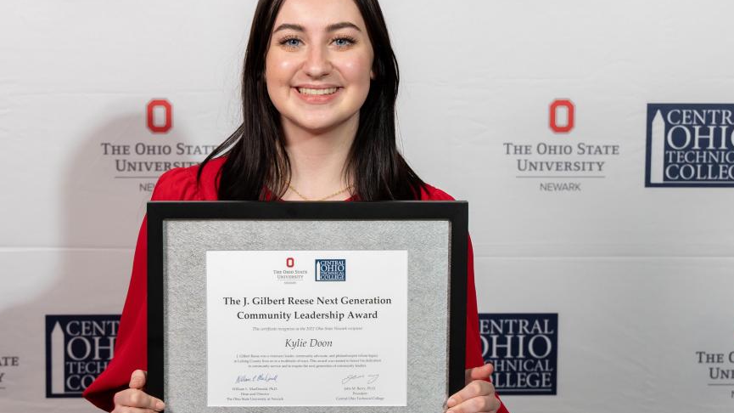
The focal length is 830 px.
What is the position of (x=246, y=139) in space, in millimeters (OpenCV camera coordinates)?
(-207, -114, 1411)

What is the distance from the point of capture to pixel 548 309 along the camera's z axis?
7.51ft

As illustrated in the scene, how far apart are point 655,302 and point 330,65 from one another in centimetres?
137

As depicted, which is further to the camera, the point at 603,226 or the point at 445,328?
the point at 603,226

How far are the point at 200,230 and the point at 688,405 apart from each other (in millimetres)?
1686

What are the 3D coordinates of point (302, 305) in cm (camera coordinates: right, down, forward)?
(-10, 15, 121)

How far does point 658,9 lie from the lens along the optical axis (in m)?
2.30

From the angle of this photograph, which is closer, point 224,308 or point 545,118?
point 224,308

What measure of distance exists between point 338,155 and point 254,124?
0.51 ft

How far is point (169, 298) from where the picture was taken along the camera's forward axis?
1190 millimetres

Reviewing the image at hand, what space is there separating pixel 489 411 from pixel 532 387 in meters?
1.12

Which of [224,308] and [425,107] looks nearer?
[224,308]

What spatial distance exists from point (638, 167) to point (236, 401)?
4.88ft

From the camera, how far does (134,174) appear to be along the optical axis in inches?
85.1

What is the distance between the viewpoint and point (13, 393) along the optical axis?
215cm

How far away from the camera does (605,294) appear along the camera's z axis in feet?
7.54

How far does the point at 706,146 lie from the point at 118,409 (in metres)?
1.78

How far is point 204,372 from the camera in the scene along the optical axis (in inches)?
47.0

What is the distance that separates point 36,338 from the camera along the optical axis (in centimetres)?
215

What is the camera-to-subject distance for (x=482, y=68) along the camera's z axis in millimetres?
2250

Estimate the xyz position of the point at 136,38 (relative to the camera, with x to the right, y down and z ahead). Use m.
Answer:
(-0.61, -0.44, 2.15)
